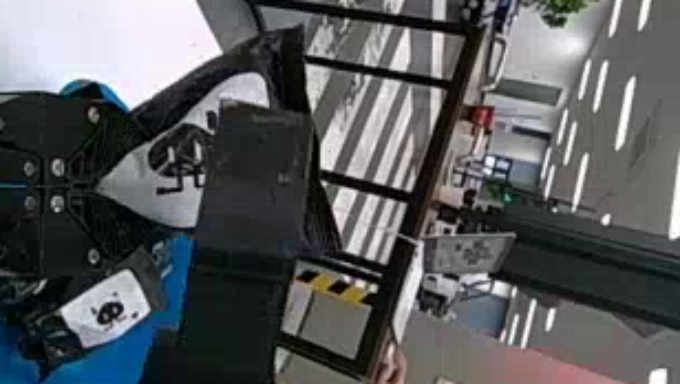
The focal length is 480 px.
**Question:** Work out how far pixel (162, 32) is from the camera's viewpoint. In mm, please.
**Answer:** 473 mm

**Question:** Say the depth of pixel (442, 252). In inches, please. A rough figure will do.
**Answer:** 55 in

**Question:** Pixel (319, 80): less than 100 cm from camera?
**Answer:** No

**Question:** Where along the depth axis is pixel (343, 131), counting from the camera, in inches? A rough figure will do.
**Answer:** 140 in

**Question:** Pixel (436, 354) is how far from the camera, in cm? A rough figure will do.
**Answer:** 240 cm

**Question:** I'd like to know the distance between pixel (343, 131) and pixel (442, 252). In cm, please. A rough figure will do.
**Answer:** 226 cm

